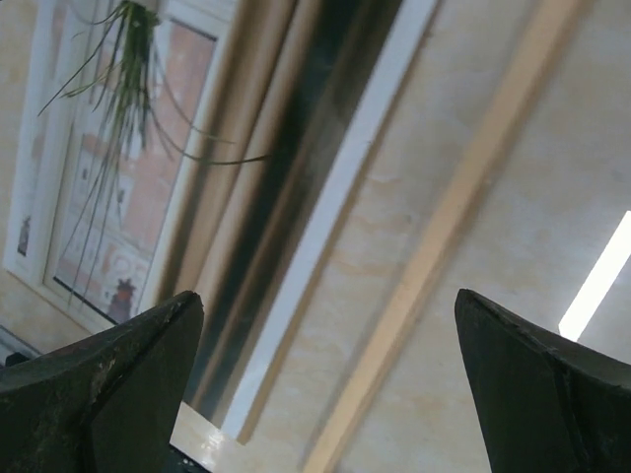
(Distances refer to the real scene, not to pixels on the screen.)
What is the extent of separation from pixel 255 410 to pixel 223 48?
277 mm

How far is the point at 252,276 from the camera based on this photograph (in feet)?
1.06

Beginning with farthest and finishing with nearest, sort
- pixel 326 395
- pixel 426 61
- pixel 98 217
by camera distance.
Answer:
pixel 98 217 > pixel 326 395 > pixel 426 61

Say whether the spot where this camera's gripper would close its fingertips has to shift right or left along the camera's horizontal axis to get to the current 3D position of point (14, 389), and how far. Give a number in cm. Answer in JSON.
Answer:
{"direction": "left", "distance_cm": 5.2}

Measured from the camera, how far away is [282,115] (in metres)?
0.29

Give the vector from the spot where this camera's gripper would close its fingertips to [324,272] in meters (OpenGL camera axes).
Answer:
(0.002, -0.004, -0.152)

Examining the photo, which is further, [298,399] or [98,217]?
[98,217]

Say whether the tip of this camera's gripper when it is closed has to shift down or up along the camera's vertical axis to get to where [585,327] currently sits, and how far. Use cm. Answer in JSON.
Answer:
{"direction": "down", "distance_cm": 3.2}

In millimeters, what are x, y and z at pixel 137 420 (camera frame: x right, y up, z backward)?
(-42, -44, -103)

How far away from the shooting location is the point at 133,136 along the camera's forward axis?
1.131 feet

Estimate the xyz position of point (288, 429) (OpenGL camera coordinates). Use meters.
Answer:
(-0.022, -0.156, -0.344)

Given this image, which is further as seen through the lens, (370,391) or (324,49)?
(370,391)

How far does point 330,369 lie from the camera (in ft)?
1.03

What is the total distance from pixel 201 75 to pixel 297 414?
266 millimetres

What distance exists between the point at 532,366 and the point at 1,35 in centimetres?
48.0

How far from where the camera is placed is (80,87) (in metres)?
0.36

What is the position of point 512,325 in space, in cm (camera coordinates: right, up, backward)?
(4.9, -2.2, -10.4)

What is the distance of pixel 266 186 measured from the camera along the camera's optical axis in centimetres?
30.4

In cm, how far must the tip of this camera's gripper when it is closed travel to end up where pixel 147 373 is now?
6.3

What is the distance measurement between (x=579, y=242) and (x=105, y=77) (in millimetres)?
358

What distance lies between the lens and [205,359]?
1.180 ft

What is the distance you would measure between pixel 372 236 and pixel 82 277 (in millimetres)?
283

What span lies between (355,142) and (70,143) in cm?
25.7

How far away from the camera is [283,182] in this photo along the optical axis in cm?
29.8

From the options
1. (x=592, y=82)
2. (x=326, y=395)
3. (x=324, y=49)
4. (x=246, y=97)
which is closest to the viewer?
(x=592, y=82)

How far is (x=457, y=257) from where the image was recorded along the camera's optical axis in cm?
26.1

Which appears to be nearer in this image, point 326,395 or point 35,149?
point 326,395
